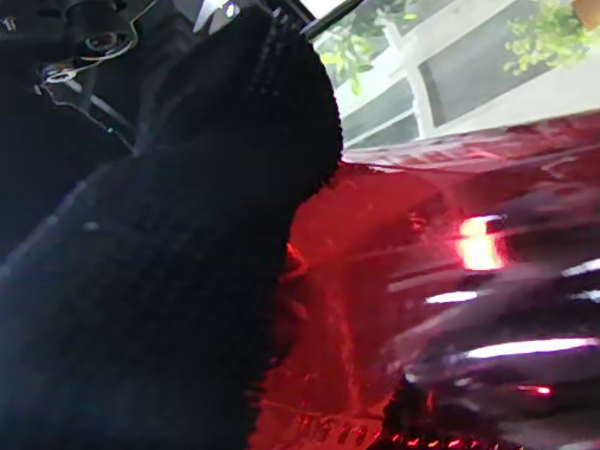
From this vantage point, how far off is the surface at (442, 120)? Looks like 82 cm.
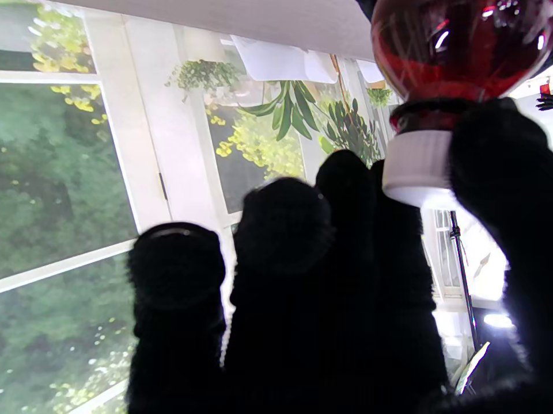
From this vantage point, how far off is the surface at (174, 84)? Looks like 46 cm.
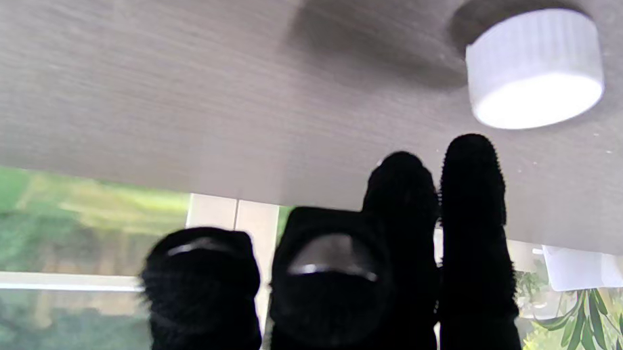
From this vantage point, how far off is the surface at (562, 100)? Looks like 8 cm.
